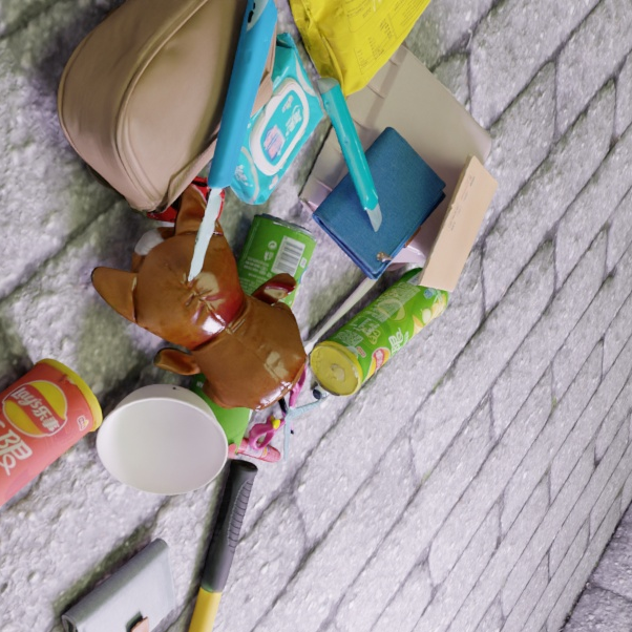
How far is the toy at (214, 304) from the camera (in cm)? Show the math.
Edges: (152, 231), (291, 388)
Physical size across the line of sight ≈ 18.2 cm
Size in the image = √((291 − 152)² + (388 − 231)²) = 210 px
Focal length ≈ 960 px
Depth = focal length × physical size / size in the image = 960 × 18.2 / 210 = 83.2 cm
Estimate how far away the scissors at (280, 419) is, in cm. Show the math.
Edges: (318, 388), (251, 457)
Physical size across the line of sight ≈ 10.8 cm
Size in the image = √((318 − 251)² + (457 − 388)²) = 96 px
Depth = focal length × physical size / size in the image = 960 × 10.8 / 96 = 108.0 cm
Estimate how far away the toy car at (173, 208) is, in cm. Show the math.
Edges: (149, 219), (206, 178)
Physical size across the line of sight ≈ 6.1 cm
Size in the image = √((206 − 149)² + (219 − 178)²) = 70 px
Depth = focal length × physical size / size in the image = 960 × 6.1 / 70 = 83.7 cm
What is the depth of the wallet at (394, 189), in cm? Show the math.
Edges: (421, 157), (341, 249)
Physical size across the line of sight ≈ 13.0 cm
Size in the image = √((421 − 341)² + (249 − 157)²) = 122 px
Depth = focal length × physical size / size in the image = 960 × 13.0 / 122 = 102.3 cm
